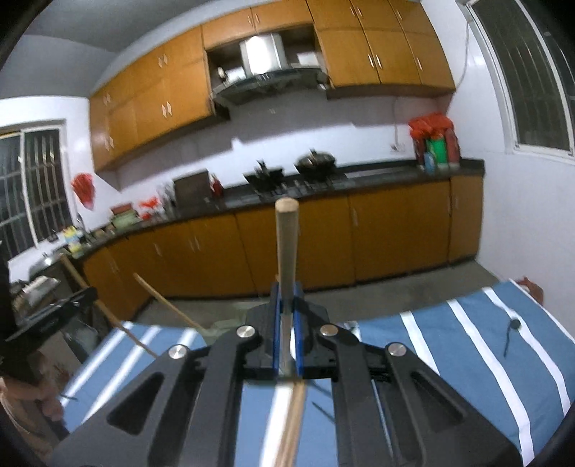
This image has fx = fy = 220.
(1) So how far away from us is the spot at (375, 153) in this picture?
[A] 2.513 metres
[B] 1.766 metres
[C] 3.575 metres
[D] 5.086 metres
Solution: B
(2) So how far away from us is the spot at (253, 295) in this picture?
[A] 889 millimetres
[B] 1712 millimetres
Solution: B
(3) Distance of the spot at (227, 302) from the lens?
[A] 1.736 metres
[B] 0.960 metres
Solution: A
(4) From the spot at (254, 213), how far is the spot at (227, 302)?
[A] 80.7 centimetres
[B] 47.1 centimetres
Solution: A
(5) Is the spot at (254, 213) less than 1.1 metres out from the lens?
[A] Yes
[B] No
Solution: B
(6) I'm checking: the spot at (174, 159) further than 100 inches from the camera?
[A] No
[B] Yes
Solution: A
